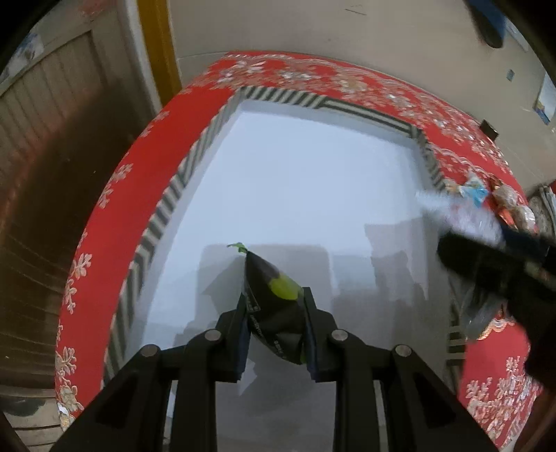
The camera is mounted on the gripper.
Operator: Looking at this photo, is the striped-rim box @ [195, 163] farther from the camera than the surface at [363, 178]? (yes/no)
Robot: No.
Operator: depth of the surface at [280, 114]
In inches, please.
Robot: About 8.7 inches.
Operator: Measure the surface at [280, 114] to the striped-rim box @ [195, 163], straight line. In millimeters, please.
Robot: About 127 millimeters.
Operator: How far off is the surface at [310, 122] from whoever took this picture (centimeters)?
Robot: About 21.8 centimeters.
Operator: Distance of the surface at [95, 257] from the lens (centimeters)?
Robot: About 14.0 centimeters.
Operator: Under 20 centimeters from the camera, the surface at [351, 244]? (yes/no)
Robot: Yes.
